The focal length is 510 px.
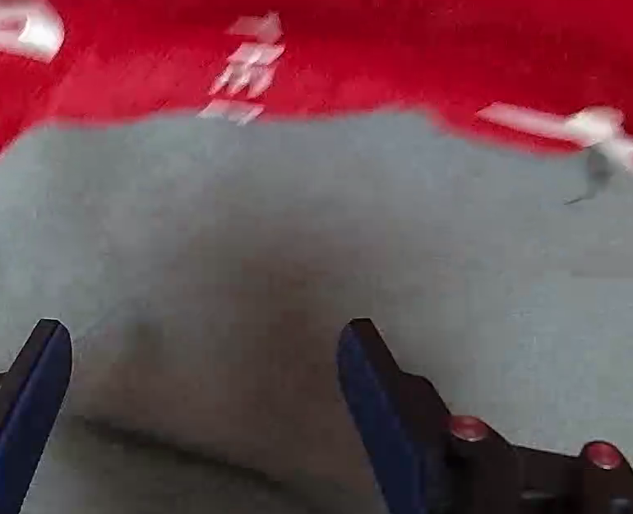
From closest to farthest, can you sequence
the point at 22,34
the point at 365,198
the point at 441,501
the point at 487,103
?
the point at 441,501 < the point at 365,198 < the point at 487,103 < the point at 22,34

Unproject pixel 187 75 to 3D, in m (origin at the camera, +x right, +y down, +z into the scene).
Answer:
(-0.084, -0.122, 0.317)

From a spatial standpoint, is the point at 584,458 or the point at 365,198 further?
the point at 365,198

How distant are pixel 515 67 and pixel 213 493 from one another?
29.1cm

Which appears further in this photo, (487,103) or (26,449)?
(487,103)

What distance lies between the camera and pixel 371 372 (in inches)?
3.98

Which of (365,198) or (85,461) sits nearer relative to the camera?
(85,461)

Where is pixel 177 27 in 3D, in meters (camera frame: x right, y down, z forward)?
(-0.097, -0.168, 0.332)

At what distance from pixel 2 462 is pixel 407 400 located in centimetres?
7.2

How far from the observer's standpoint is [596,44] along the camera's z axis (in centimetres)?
25.5

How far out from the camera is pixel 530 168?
10.61 inches

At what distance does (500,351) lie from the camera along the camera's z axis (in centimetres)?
19.4

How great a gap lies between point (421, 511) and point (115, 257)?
0.17 m

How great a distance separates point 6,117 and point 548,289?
0.36 metres

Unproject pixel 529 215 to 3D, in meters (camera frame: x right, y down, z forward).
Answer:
(0.111, -0.018, 0.244)

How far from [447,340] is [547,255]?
0.07 meters

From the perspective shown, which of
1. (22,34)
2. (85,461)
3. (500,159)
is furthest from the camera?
(22,34)

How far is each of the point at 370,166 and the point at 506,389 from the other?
4.99 inches

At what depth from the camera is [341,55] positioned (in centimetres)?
32.3

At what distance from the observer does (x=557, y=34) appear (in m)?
0.26

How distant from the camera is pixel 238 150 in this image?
0.24 meters

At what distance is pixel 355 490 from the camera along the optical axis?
0.511 feet

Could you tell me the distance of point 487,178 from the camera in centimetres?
25.9
